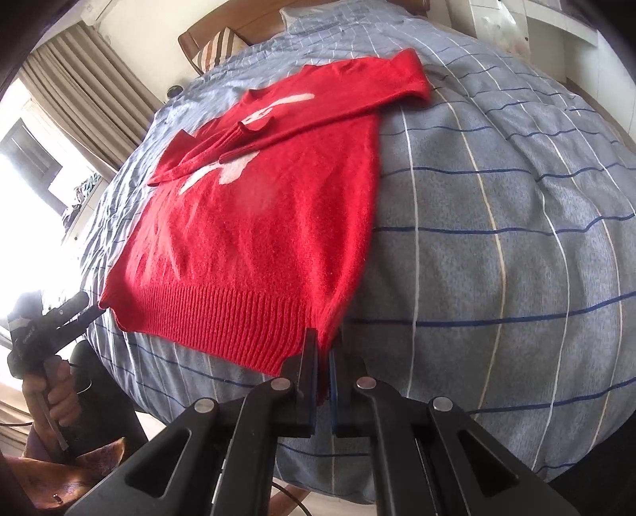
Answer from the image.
**Question:** So is the surface at (313, 456) further from the camera than 0.33 metres, would you say? Answer yes or no.
**Answer:** no

**Question:** does the surface at (229, 201) sit further than 0.4 metres away from the lens
Answer yes or no.
**Answer:** no

**Question:** how far between the bed near (496, 237) and the surface at (407, 345)
Use a full sentence. If it isn't there, say "None".
**Answer:** From the bed near (496, 237) to the surface at (407, 345) it is 0.079 metres.

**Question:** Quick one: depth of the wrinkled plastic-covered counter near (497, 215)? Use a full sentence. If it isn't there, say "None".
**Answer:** None

**Question:** Which is nearest the camera out of the surface at (451, 233) and the red sweater near (254, 237)? Use a full sentence. If it isn't there, say "None".
**Answer:** Measured from the camera, the closer of the surface at (451, 233) and the red sweater near (254, 237) is the surface at (451, 233).

